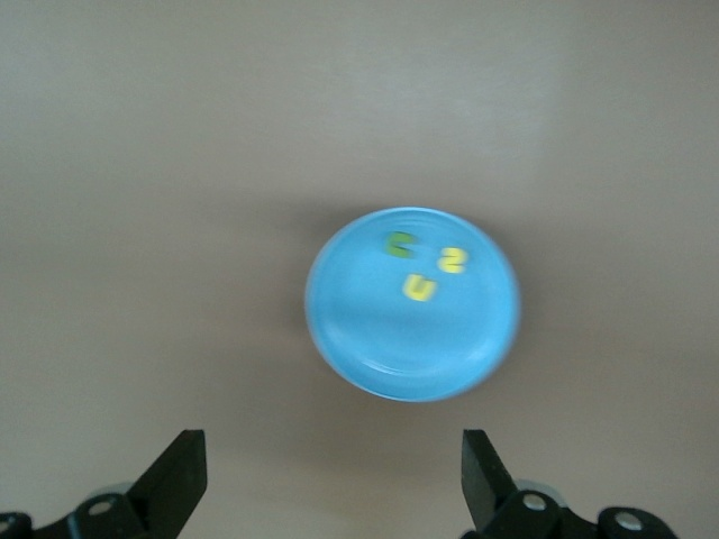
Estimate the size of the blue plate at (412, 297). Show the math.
Physical size ≈ 20.2 cm
Edge pixels: (306, 304), (518, 304)
Apparent size = 518 − 306 = 212 px
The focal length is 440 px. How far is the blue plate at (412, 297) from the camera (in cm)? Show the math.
Depth = focal length × physical size / apparent size = 440 × 20.2 / 212 = 41.9 cm
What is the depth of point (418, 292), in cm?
42.9
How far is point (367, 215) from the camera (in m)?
0.422
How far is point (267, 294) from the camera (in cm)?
45.6
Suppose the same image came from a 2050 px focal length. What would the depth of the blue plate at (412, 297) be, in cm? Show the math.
Depth = focal length × physical size / apparent size = 2050 × 20.2 / 212 = 195.3 cm
